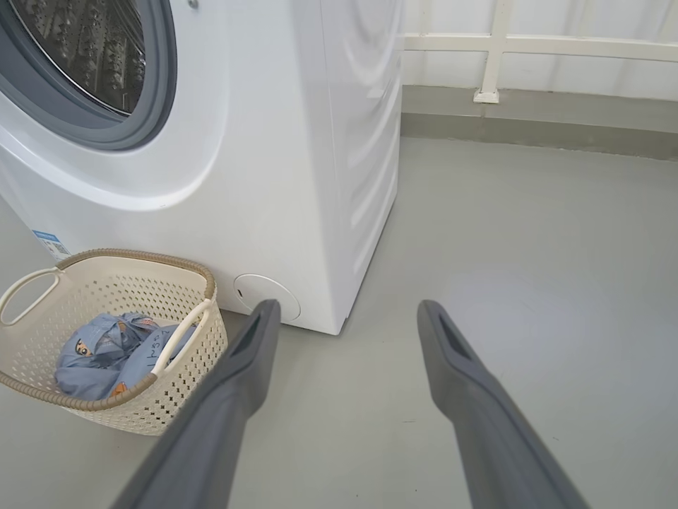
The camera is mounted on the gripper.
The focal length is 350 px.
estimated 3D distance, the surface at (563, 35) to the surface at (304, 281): 96 cm.
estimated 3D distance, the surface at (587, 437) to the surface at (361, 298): 34 cm.
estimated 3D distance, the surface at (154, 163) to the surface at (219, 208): 10 cm.
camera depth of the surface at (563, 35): 87 cm.
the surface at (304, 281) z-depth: 44 cm.
